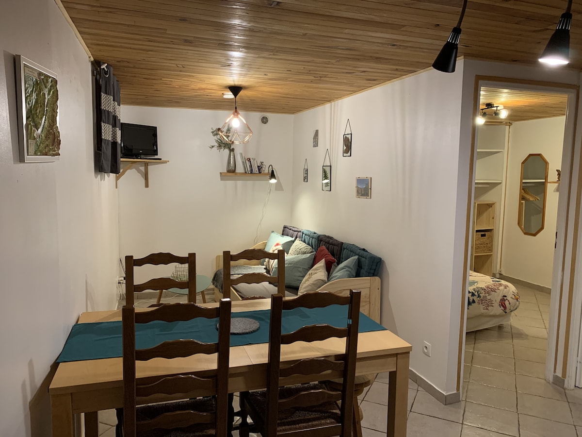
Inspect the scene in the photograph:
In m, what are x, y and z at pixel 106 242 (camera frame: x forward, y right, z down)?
(3.89, -1.66, 0.21)

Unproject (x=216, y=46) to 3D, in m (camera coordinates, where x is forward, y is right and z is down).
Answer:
(2.68, -0.46, -1.07)

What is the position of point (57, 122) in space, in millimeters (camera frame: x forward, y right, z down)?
(1889, -1023, -420)

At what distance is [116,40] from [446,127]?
7.27 ft

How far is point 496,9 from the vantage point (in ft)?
6.59

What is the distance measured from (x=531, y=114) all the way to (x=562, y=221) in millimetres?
2757

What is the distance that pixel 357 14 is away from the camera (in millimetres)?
2072

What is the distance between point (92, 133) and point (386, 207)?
93.4 inches

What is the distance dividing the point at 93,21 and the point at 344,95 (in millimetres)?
2633

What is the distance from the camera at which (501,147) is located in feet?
20.8

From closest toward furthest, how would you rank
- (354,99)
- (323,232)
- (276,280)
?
1. (276,280)
2. (354,99)
3. (323,232)

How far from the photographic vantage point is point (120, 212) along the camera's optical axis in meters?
5.36

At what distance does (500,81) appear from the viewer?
2941 mm

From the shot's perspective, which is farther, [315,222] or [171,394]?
[315,222]

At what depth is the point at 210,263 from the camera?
19.1ft

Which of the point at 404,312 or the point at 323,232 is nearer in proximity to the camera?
the point at 404,312

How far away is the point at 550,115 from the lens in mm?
5523

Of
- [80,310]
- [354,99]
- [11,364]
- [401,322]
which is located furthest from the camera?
[354,99]

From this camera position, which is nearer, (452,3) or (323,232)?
(452,3)

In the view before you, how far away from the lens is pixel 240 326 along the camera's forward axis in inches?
87.9

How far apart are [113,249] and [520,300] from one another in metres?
5.04

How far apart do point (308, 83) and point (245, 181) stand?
2312mm

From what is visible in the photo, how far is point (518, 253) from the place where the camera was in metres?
6.19
